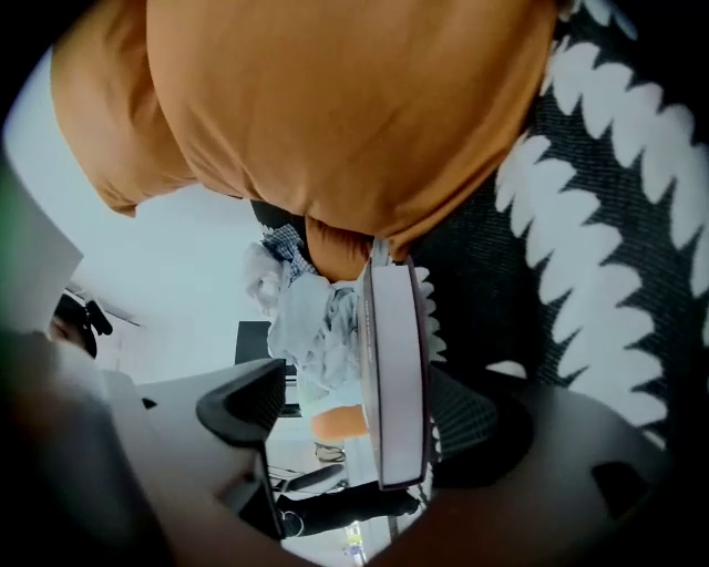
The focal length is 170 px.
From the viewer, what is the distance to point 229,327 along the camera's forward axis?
1.202 metres

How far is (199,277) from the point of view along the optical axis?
2.413ft

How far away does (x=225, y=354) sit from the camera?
1.217 meters

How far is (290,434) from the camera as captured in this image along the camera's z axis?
106.9 centimetres

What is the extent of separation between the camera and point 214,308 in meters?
0.945

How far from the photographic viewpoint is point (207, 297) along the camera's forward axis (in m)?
0.839

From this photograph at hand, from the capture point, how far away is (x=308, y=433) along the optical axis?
1.097 metres

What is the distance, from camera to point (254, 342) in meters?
0.946
